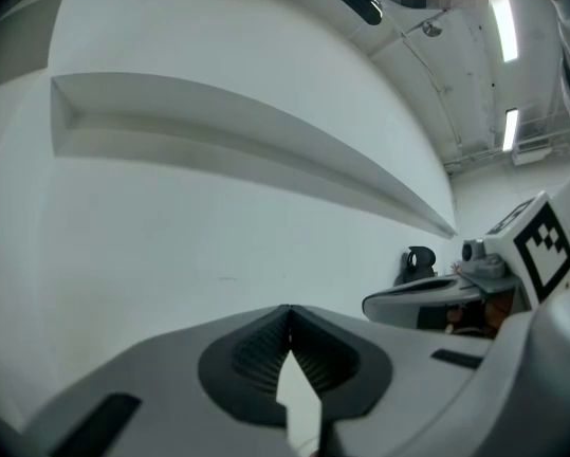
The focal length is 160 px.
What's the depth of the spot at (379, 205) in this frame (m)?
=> ~0.825 m
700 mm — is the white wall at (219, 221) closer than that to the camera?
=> yes
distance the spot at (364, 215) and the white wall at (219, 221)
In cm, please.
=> ~65.6 cm
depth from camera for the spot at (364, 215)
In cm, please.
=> ~73.5 cm
